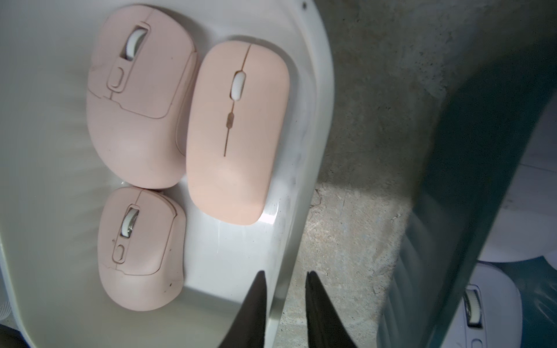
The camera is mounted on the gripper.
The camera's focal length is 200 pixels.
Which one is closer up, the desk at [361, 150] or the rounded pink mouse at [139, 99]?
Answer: rounded pink mouse
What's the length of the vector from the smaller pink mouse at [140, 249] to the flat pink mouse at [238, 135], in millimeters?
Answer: 110
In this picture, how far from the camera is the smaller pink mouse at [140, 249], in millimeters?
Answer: 143
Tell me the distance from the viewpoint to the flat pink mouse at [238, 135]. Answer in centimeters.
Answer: 11.4
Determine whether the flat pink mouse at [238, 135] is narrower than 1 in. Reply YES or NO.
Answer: NO
